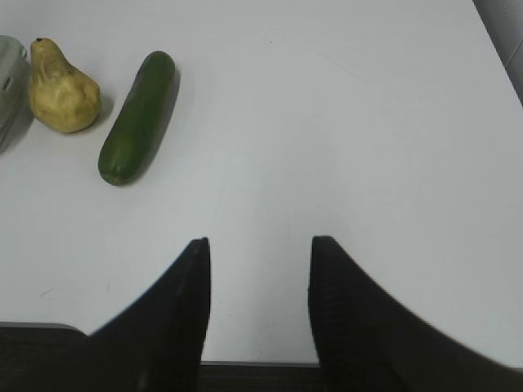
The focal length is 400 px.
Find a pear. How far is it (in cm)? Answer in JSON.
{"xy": [61, 89], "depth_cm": 39.0}
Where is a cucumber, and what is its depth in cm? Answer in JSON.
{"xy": [136, 117], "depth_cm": 39.5}
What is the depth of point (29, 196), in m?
0.389
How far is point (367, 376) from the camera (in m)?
0.068
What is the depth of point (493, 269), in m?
0.346
